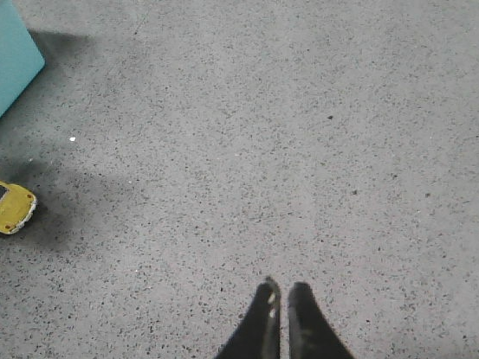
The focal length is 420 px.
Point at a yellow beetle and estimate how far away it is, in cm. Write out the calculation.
Pixel: (16, 201)
Opposite edges: (17, 185), (17, 231)
Apparent size = 231 - 185 = 46 px
Real size ≈ 4.1 cm
Depth = focal length × real size / apparent size = 420 × 4.1 / 46 = 37.4 cm
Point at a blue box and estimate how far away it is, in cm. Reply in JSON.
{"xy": [20, 58], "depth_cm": 48.0}
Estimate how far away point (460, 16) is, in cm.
47.6
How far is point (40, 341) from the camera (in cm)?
33.0
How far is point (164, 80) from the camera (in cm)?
48.1
